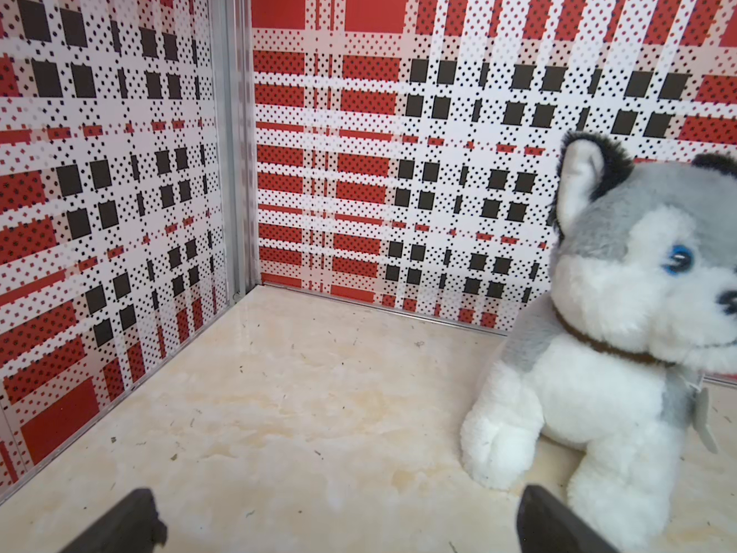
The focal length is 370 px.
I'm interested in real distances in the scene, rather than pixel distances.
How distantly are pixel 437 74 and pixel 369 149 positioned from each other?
10.8 cm

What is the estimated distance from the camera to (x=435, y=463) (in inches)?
11.65

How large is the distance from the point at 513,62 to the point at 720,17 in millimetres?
175

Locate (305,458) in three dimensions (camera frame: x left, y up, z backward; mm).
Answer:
(50, -133, -284)

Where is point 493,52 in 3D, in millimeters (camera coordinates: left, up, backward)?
(-131, 223, -427)

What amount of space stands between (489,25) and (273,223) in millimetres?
341

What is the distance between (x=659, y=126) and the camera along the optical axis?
42.6 centimetres

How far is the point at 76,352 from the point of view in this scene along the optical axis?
317mm

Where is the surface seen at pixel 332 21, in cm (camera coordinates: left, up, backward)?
(4.3, 27.4, -44.2)

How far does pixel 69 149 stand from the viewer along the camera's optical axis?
0.935 feet

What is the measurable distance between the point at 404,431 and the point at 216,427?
160 millimetres

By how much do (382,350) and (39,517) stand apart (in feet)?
1.036

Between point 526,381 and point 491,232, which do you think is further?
point 491,232

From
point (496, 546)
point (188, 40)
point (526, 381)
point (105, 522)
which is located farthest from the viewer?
point (188, 40)

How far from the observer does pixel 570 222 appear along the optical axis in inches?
9.54

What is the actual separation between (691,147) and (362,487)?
0.459m

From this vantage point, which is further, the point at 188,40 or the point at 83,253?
the point at 188,40

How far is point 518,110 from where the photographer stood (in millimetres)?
442

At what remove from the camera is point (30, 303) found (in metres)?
0.271

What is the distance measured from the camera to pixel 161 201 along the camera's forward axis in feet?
1.292

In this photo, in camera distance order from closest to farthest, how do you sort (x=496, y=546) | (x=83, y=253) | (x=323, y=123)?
1. (x=496, y=546)
2. (x=83, y=253)
3. (x=323, y=123)

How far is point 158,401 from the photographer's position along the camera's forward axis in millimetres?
316

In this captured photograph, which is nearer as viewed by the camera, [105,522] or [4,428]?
[105,522]
